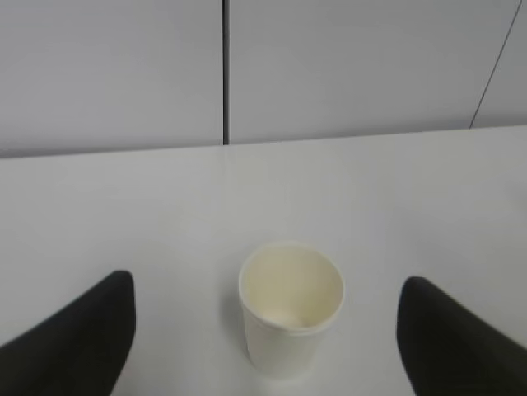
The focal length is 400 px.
The estimated width of the paper cup is 6.1 cm.
At full length, the paper cup measures close to 8.9 cm.
As far as I can tell, the paper cup is 30.4 cm from the camera.
